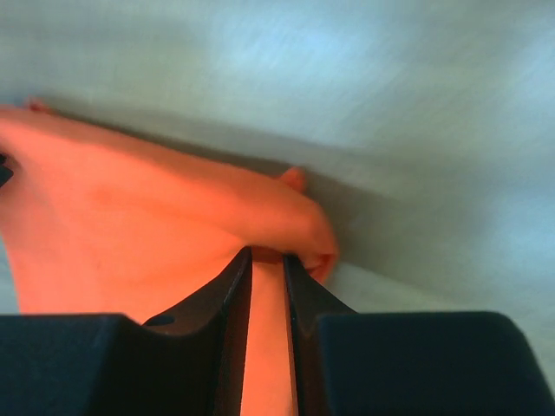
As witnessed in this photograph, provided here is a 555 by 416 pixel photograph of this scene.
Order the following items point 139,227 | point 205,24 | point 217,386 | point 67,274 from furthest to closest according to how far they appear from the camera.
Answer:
point 67,274
point 139,227
point 205,24
point 217,386

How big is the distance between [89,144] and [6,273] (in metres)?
0.254

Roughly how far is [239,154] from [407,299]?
9.9 cm

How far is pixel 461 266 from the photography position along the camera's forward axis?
0.432 ft

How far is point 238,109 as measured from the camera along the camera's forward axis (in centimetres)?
14.9

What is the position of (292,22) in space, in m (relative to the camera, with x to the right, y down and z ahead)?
(0.005, -0.070, 0.126)

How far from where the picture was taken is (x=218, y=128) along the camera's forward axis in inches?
6.21

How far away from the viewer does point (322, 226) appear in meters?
0.134

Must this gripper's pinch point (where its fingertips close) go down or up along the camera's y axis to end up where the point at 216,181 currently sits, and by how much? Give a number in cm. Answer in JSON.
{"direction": "up", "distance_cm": 3.2}

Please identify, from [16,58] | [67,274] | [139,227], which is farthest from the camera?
[67,274]

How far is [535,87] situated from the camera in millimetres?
102

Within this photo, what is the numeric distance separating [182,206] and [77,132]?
0.258ft

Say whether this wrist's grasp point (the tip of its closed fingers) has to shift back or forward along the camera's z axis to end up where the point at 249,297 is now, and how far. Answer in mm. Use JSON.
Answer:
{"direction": "back", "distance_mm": 25}

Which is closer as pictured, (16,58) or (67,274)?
(16,58)

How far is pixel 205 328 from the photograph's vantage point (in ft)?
0.216

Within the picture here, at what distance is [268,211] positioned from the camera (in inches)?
5.32

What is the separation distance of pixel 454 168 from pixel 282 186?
65 mm

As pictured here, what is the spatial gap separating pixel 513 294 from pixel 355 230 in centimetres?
6.3

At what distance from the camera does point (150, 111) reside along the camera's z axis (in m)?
0.172

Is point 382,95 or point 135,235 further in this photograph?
point 135,235

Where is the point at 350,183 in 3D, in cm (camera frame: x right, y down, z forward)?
(2.9, -1.1, 13.9)

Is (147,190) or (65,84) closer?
(147,190)

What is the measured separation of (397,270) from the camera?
0.144m

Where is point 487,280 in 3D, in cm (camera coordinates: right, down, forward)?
(8.0, 2.7, 12.9)

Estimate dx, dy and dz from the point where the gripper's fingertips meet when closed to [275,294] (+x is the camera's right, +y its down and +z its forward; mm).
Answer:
(4, 19, 5)

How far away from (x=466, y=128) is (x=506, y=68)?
0.020 metres

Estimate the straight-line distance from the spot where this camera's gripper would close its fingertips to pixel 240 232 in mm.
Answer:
15
